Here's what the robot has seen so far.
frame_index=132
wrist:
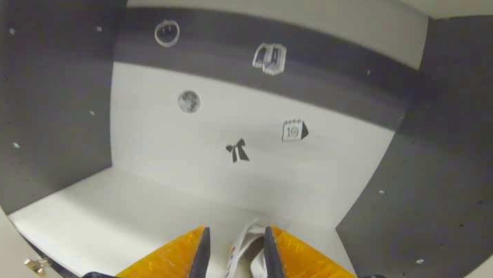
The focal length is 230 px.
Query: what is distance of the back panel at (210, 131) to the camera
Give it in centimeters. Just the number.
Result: 34.9
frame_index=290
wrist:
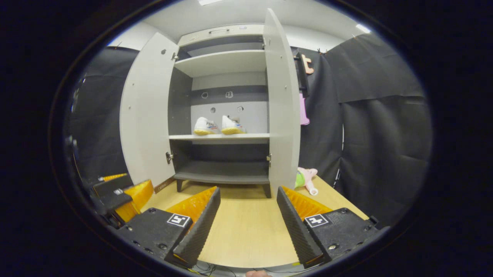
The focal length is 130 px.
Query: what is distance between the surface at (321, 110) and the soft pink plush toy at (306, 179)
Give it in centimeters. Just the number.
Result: 72.1
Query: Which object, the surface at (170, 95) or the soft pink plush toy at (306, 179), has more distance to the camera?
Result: soft pink plush toy at (306, 179)
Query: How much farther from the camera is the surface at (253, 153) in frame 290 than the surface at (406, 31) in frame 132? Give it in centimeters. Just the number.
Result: 52.1
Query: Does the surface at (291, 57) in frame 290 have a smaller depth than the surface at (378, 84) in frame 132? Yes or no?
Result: Yes.
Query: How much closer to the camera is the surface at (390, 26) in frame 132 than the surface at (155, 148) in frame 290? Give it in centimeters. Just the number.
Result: 16.1
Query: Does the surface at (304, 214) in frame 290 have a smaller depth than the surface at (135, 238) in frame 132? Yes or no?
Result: Yes.
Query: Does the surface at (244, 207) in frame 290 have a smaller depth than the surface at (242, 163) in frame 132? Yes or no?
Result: No.
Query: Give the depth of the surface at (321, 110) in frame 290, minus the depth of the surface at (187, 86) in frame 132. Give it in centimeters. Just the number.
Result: 59.9
